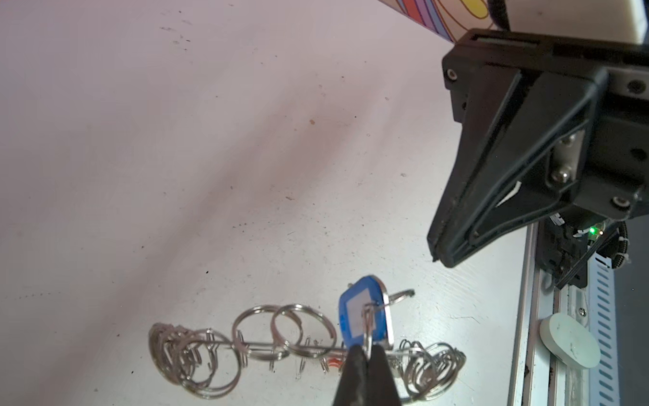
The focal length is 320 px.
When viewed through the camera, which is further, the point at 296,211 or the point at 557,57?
the point at 296,211

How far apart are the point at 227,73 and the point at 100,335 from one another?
0.985 feet

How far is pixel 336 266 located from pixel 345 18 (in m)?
0.399

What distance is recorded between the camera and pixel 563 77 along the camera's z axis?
0.362 feet

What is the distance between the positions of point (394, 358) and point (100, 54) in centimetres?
46.6

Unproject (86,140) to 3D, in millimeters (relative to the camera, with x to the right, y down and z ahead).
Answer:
(-241, -62, 364)

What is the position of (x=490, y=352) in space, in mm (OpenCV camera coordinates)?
(180, 149, 336)

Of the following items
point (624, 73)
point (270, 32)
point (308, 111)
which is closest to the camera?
point (624, 73)

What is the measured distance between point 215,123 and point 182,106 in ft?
0.140

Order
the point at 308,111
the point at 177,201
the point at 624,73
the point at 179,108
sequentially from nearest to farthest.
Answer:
the point at 624,73 < the point at 177,201 < the point at 179,108 < the point at 308,111

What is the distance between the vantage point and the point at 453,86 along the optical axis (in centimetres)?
15.9

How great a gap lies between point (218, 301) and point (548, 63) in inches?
11.97

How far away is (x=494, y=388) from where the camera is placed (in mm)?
321

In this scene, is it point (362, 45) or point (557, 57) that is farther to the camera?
point (362, 45)

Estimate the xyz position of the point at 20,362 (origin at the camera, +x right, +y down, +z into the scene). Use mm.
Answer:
(-223, 110, 279)

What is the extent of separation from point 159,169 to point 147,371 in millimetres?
178

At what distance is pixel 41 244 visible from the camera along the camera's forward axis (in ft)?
1.034

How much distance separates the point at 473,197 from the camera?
12.0 centimetres

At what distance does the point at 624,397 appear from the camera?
334 mm

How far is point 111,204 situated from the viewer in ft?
1.113

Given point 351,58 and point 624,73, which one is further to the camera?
point 351,58

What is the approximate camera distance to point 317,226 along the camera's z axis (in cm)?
36.4

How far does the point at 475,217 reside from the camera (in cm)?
12.0
